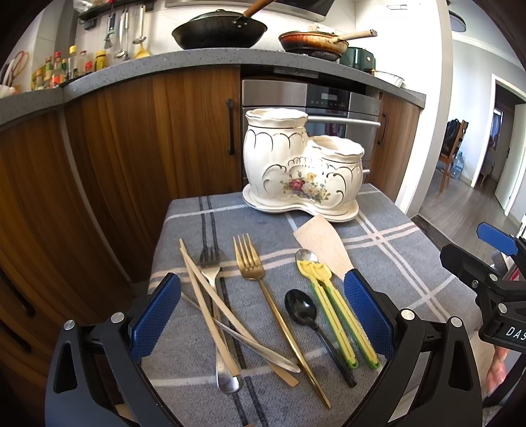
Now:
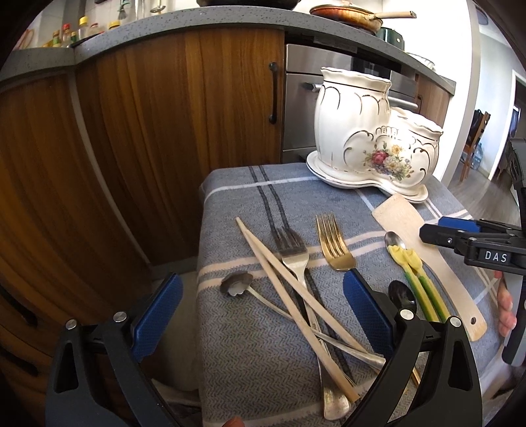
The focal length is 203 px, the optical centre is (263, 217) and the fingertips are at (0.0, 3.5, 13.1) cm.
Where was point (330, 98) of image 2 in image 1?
[249, 139]
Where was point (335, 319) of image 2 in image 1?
[235, 315]
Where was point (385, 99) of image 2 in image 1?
[298, 132]
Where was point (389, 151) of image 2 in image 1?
[304, 178]
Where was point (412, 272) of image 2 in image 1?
[318, 283]
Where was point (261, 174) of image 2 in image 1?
[206, 204]
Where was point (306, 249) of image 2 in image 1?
[220, 263]
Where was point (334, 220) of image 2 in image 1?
[249, 241]
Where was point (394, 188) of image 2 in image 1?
[317, 209]
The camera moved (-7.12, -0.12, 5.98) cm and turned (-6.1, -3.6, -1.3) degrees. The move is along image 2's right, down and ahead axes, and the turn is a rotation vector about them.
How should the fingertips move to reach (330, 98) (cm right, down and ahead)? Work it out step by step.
Match in image 1: (249, 139)
Lens distortion: too large to triangulate
Depth ≈ 18.1 cm
Right of the camera ≈ 7.2 cm
Down from the camera ≈ -12.7 cm
Offset = (right, down, depth) - fingertips = (7.2, -12.7, 18.1) - (0.0, 3.5, 13.1) = (7.2, -16.2, 5.0) cm
Between the fingers? no
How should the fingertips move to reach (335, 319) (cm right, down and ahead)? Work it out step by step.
Match in image 1: (235, 315)
Lens distortion: too large to triangulate
Depth ≈ 12.4 cm
Right of the camera ≈ 5.2 cm
Down from the camera ≈ 7.3 cm
Offset = (right, down, depth) - fingertips = (5.2, 7.3, 12.4) - (0.0, 3.5, 13.1) = (5.2, 3.8, -0.7) cm
Between the fingers? no
